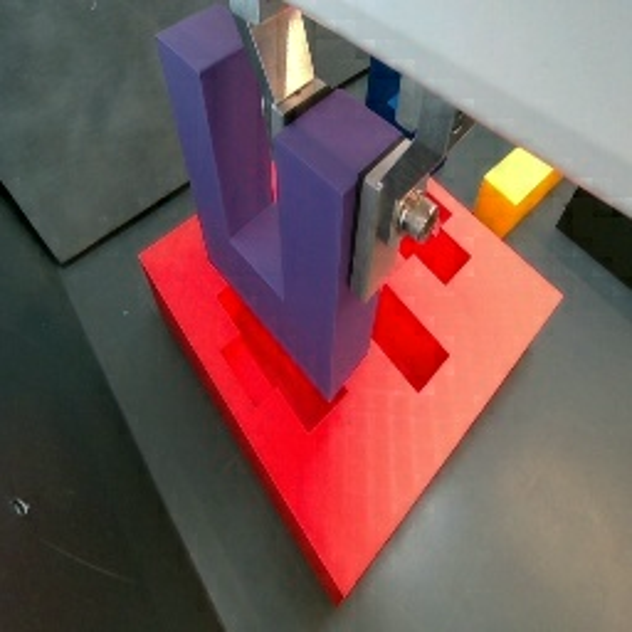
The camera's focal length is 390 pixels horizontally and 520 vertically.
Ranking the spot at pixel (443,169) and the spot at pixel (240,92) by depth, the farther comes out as the spot at pixel (443,169).
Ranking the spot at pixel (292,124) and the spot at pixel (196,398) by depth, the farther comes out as the spot at pixel (196,398).
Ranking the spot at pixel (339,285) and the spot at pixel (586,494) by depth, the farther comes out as the spot at pixel (586,494).
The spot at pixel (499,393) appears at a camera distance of 31.1cm.
